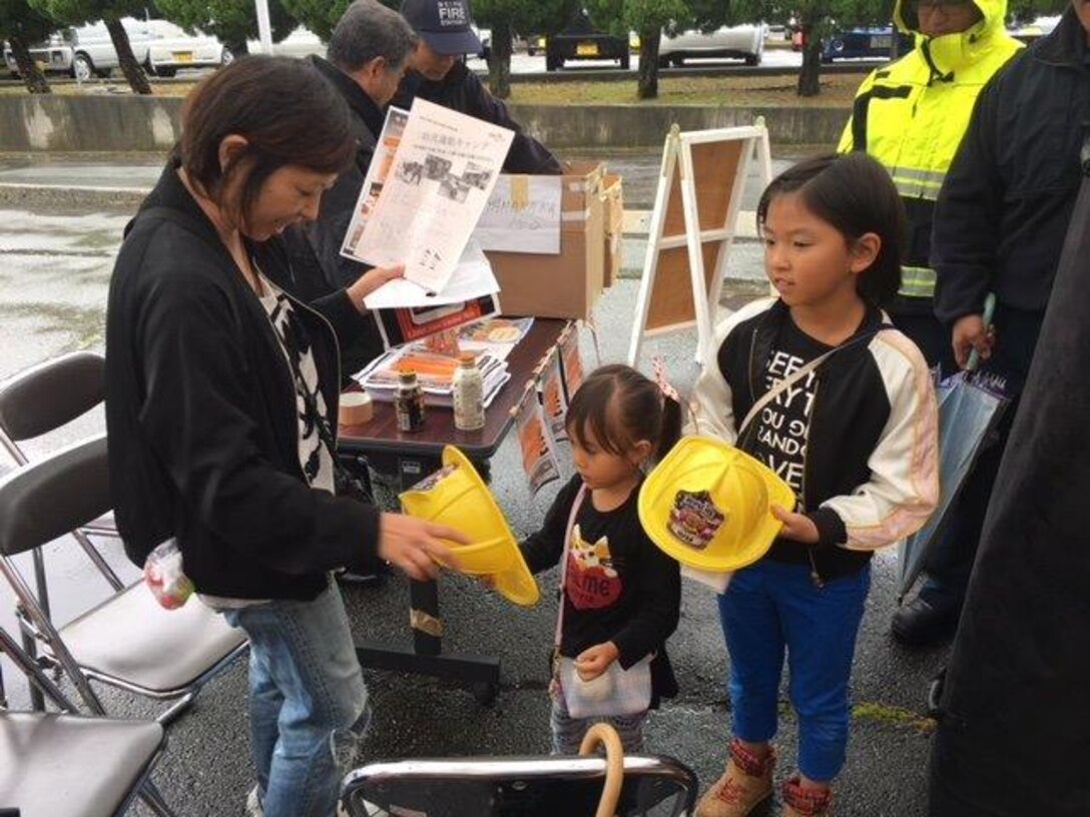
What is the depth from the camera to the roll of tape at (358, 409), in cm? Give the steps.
Edges: (355, 391), (355, 426)
Physical span across the line of sight ≈ 9.3 cm
Span in pixels = 426 − 391 = 35 px
Focal length ≈ 920 px
Distance = focal length × physical span ÷ span in pixels = 920 × 9.3 ÷ 35 = 244.5 cm
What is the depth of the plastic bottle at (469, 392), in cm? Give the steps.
Edges: (463, 352), (471, 431)
Physical span across the line of sight ≈ 20.3 cm
Span in pixels = √((471 − 463)² + (431 − 352)²) = 79 px
Distance = focal length × physical span ÷ span in pixels = 920 × 20.3 ÷ 79 = 236.4 cm
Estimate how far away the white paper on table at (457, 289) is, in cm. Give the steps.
Edges: (368, 309), (484, 253)
Physical span across the line of sight ≈ 34.0 cm
Span in pixels = √((484 − 368)² + (309 − 253)²) = 129 px
Distance = focal length × physical span ÷ span in pixels = 920 × 34.0 ÷ 129 = 242.5 cm
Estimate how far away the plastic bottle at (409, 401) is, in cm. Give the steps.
Edges: (404, 371), (413, 432)
Physical span across the line of sight ≈ 15.9 cm
Span in pixels = √((413 − 404)² + (432 − 371)²) = 62 px
Distance = focal length × physical span ÷ span in pixels = 920 × 15.9 ÷ 62 = 235.9 cm
